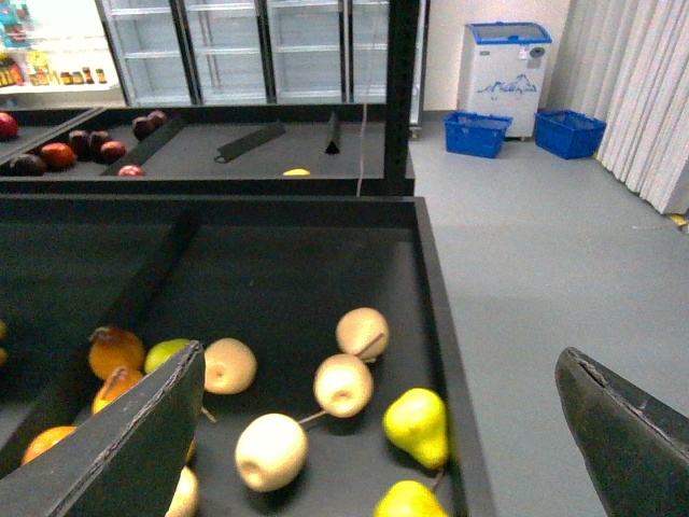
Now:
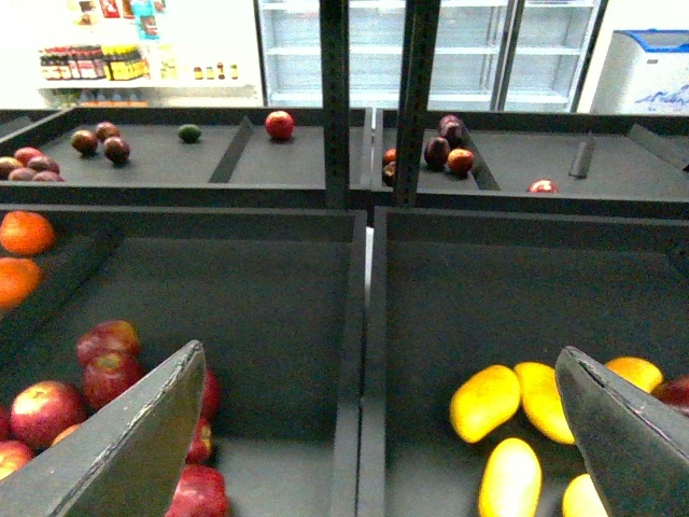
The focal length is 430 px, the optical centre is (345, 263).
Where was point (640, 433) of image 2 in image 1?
on the gripper
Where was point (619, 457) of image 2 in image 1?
on the gripper
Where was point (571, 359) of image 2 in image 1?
on the gripper
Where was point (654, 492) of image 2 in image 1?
on the gripper
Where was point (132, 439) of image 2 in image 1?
on the gripper
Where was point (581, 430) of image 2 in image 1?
on the gripper
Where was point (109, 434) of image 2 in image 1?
on the gripper
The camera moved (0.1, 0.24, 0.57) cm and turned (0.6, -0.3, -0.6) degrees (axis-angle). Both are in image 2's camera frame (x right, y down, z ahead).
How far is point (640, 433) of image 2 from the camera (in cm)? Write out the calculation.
Same point in image 1: it moves with the camera, so can't triangulate
Estimated depth ≈ 7.5 cm
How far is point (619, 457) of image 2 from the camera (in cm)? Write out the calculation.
Same point in image 1: it moves with the camera, so can't triangulate
Estimated depth ≈ 8.1 cm
